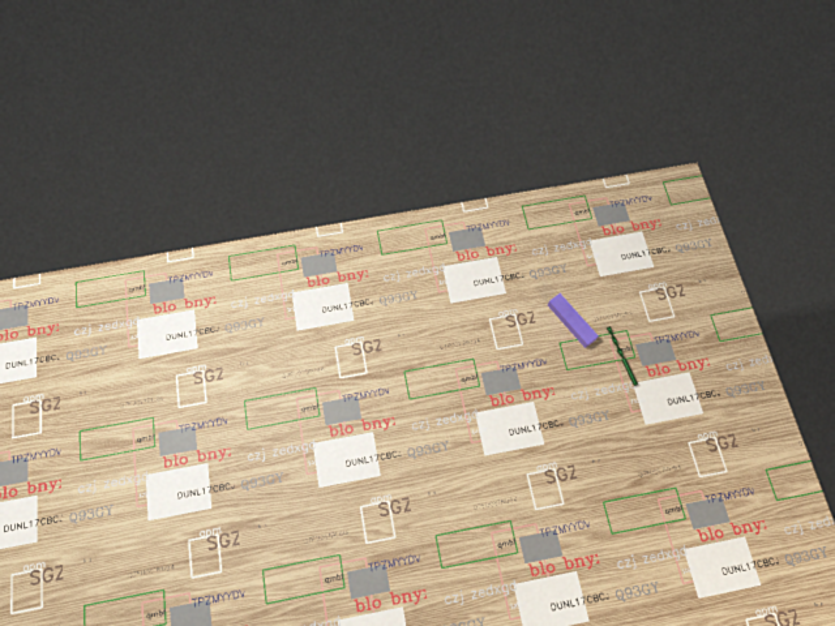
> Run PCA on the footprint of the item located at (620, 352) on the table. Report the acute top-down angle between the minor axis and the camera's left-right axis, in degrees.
19 degrees
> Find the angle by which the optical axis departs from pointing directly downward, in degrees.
21 degrees
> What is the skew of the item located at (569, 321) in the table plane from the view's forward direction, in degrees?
37 degrees
